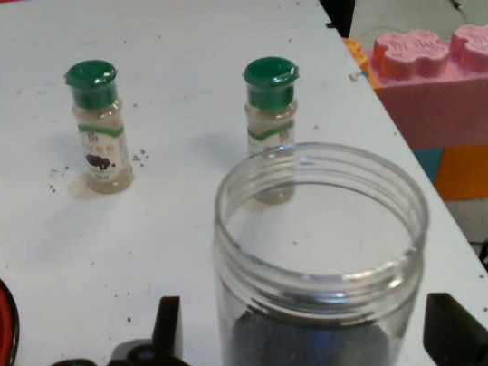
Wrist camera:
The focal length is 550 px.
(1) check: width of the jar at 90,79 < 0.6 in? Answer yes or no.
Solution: no
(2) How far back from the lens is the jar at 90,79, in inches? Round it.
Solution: 16
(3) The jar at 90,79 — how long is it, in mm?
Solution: 108
